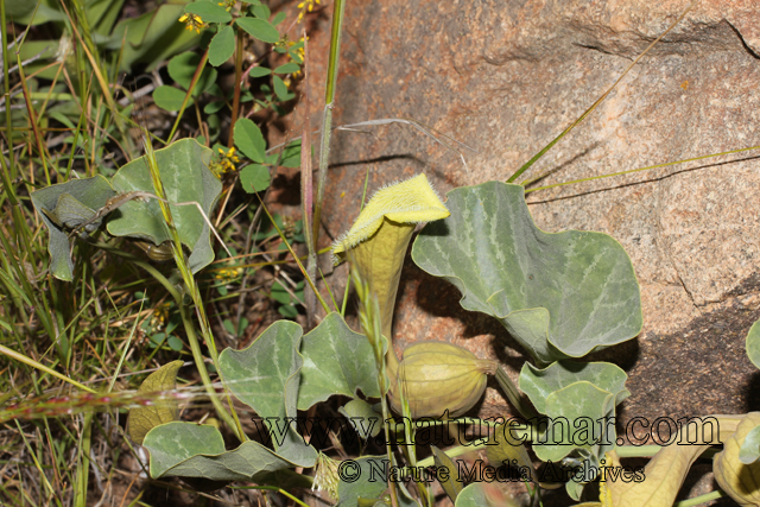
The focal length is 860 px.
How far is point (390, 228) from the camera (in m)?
0.249
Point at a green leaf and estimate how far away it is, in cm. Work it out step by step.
Position in the image: (533, 274)
Endpoints: (434, 222), (638, 331)
Size in pixels = √((638 − 434)² + (331 − 222)²) = 231 px
Physical size ≈ 7.4 cm
Depth = focal length × physical size / size in pixels = 860 × 7.4 / 231 = 27.5 cm
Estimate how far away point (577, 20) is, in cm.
28.7
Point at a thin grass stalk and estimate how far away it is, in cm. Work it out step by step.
Position in the image: (198, 305)
Endpoints: (144, 137), (241, 441)
Size in pixels = √((241 − 144)² + (441 − 137)²) = 319 px
Physical size ≈ 9.6 cm
Depth = focal length × physical size / size in pixels = 860 × 9.6 / 319 = 25.9 cm
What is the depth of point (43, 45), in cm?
34.7
